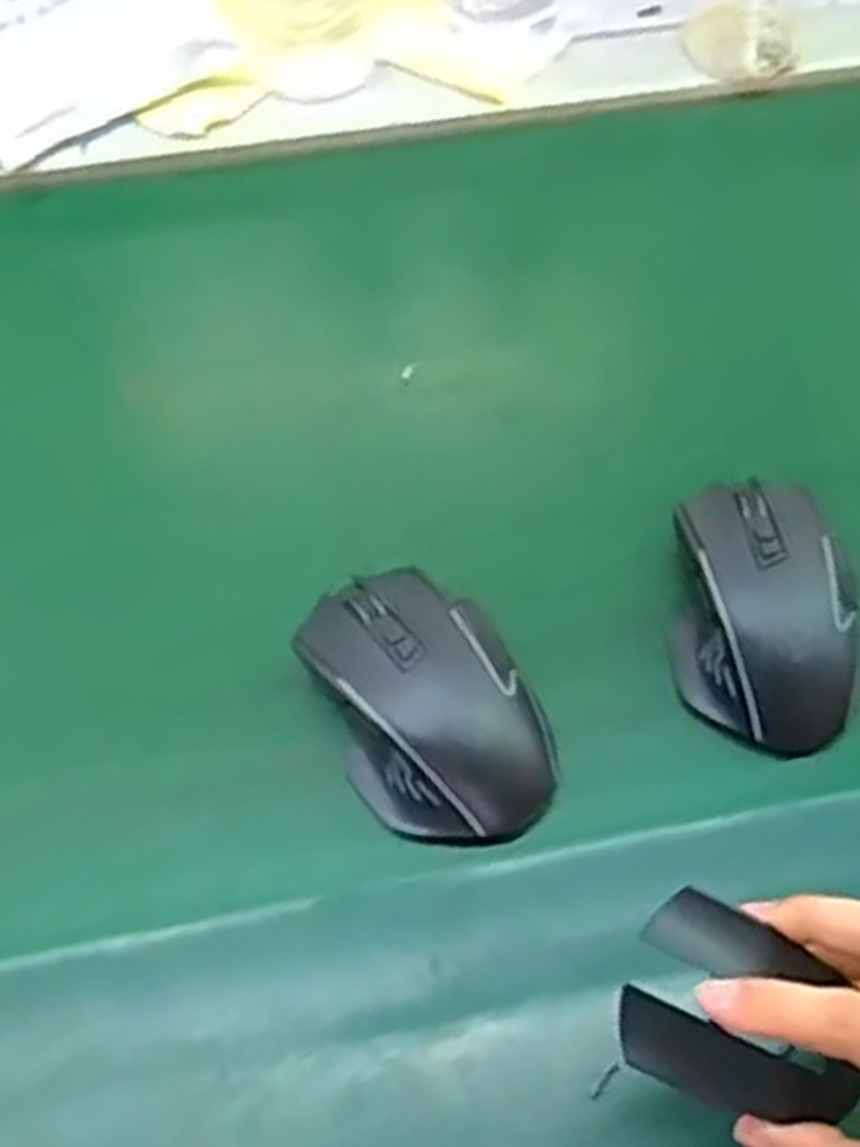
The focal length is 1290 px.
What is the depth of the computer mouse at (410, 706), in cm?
48.8
